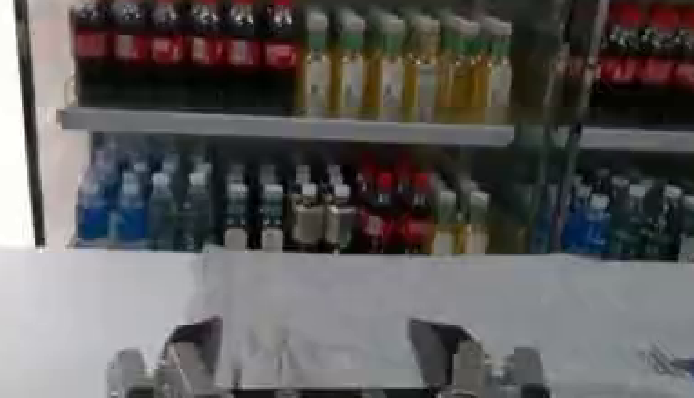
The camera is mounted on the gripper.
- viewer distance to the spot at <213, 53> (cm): 109.7
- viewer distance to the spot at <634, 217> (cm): 136.2
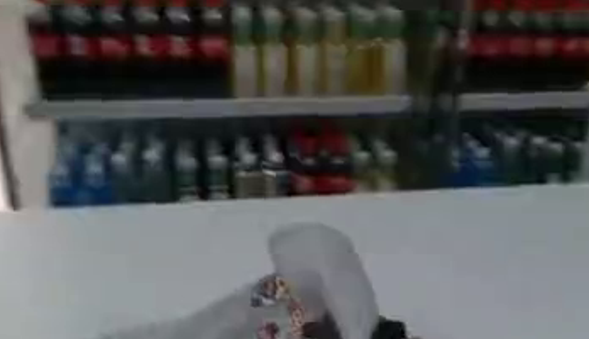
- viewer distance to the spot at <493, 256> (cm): 49.3
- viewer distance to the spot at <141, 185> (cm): 133.8
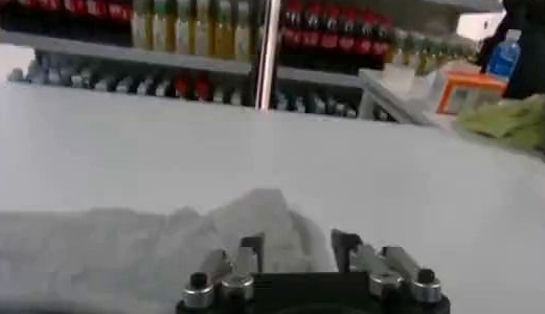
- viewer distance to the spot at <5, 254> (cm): 25.6
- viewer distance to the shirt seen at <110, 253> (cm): 26.7
